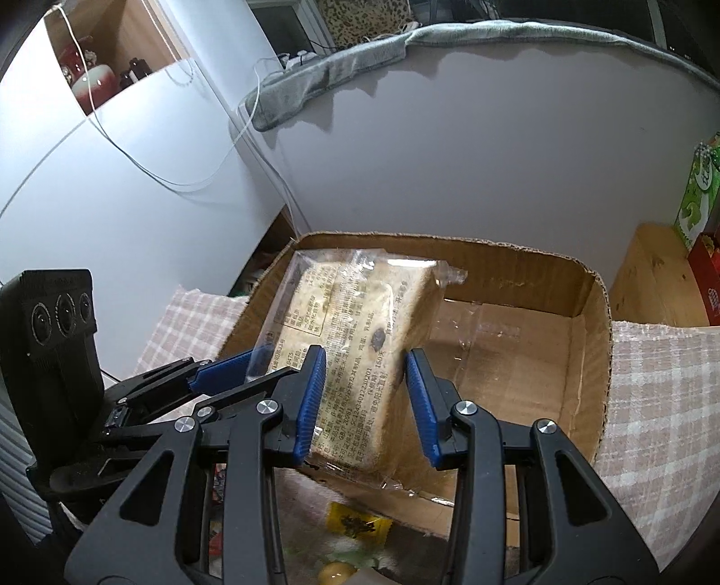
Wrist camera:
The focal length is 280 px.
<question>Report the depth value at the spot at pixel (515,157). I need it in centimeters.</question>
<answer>45.1</answer>
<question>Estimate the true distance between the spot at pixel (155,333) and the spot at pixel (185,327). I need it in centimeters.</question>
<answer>10.3</answer>
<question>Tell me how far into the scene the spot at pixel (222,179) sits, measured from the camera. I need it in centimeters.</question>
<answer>56.4</answer>
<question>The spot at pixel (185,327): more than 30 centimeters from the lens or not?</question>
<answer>yes</answer>
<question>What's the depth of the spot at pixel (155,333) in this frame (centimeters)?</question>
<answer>39.0</answer>
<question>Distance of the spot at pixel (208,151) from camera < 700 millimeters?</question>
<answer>yes</answer>
